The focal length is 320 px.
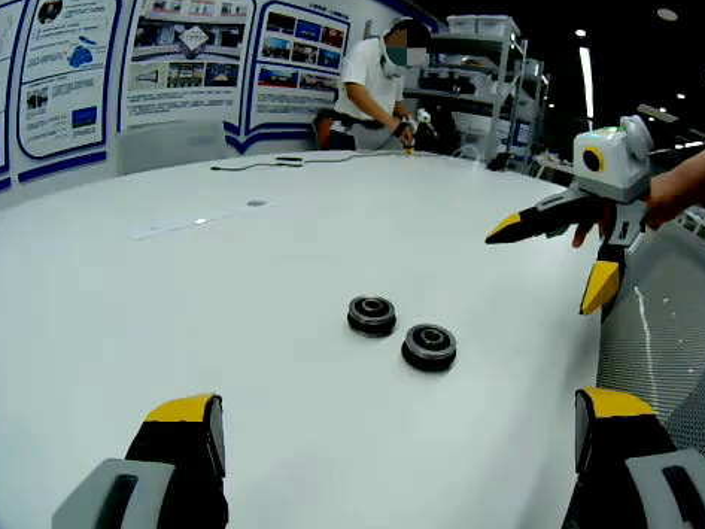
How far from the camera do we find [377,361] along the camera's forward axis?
246 mm

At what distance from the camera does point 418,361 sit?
0.773ft

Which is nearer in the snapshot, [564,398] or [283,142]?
[564,398]

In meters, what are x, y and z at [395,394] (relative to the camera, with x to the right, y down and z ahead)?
(0.029, 0.095, 0.215)

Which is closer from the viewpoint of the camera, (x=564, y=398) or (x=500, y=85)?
(x=564, y=398)

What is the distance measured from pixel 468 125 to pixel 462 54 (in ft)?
2.57

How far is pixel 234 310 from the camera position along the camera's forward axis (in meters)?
0.29

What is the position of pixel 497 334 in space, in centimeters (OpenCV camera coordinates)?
(14.0, 7.0, 28.1)

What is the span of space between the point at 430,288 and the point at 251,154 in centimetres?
241.7

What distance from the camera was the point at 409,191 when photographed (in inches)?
30.64

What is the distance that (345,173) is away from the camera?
92.9 cm

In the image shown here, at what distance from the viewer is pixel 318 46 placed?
225.4 centimetres

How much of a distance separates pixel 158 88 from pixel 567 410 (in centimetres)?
237.9

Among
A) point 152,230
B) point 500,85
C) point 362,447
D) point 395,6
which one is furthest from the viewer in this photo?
point 395,6

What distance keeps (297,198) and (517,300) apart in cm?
47.0

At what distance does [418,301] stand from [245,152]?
7.911 ft

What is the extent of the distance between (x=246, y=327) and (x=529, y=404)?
0.809ft

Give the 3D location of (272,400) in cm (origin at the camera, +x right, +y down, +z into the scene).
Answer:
(-5.8, 9.4, 20.3)

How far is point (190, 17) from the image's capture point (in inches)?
55.73

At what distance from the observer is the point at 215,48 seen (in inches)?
66.54

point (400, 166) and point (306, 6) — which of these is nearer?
point (400, 166)

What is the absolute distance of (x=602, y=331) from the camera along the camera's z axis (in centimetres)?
28.1

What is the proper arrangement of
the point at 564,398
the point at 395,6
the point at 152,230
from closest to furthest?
the point at 564,398
the point at 152,230
the point at 395,6
